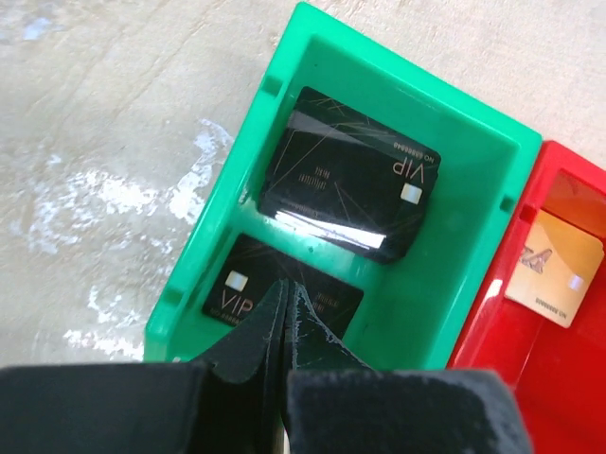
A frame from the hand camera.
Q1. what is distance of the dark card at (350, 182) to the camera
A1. The camera is 20.0 cm from the dark card at (350, 182).

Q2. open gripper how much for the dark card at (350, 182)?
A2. roughly 8.9 cm

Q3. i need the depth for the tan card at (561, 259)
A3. Somewhere near 22.3 cm.

